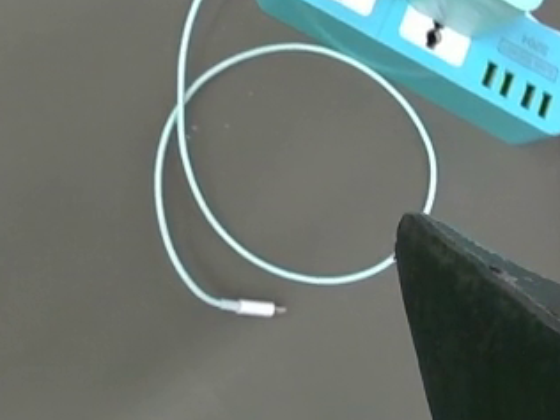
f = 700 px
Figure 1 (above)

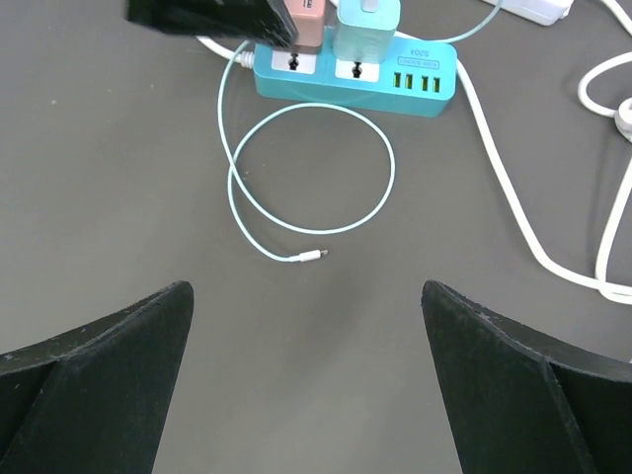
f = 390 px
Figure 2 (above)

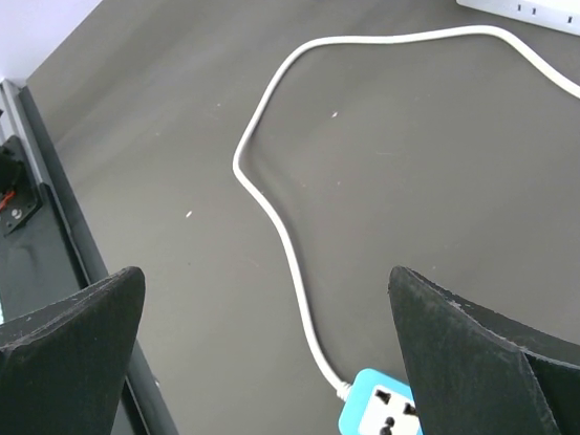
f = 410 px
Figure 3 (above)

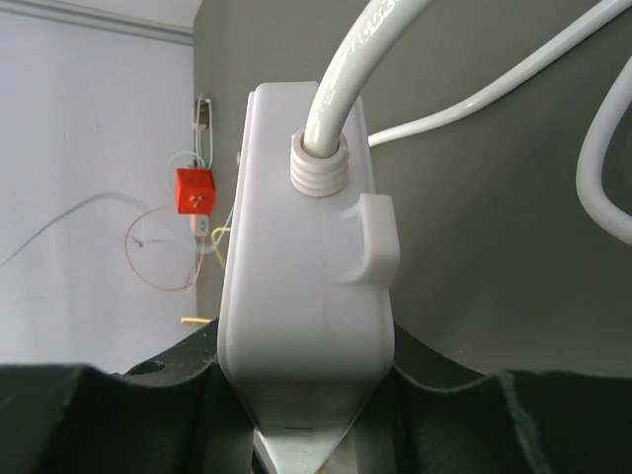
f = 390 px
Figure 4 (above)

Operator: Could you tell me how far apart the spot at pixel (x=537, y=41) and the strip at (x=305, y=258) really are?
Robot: ~5.7 inches.
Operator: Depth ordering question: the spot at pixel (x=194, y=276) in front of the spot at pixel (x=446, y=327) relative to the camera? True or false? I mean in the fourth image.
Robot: False.
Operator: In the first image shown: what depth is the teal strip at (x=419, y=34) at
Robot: ~12.6 inches.
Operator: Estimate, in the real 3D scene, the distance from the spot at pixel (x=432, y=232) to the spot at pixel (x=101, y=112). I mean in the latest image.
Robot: ~33.6 inches.
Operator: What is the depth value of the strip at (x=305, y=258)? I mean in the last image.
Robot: ~3.0 inches.
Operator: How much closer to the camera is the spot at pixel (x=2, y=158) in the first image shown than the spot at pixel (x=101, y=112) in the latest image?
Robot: 21.2 inches.
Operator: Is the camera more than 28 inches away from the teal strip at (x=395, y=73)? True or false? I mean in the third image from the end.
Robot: False.
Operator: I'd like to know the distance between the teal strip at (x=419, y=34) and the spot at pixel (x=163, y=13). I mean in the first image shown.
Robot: ~4.6 inches.
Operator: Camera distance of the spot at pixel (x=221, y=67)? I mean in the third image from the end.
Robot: ~12.7 inches.
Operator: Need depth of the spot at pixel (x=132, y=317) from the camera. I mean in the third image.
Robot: ~5.3 inches.
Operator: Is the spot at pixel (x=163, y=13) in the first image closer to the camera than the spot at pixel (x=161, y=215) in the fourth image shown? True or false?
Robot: True.
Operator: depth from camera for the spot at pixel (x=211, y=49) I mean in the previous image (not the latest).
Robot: ~21.4 inches.
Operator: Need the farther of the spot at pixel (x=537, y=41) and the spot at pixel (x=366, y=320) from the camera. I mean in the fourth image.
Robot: The spot at pixel (x=537, y=41).
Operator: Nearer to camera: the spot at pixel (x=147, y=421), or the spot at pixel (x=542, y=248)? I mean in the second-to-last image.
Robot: The spot at pixel (x=542, y=248).
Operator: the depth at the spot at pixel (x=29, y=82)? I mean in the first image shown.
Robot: ~11.5 inches.
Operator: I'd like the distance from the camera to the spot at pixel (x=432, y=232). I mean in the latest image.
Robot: ~8.2 inches.
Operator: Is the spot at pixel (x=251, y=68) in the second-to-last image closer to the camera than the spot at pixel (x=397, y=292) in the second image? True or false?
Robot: False.
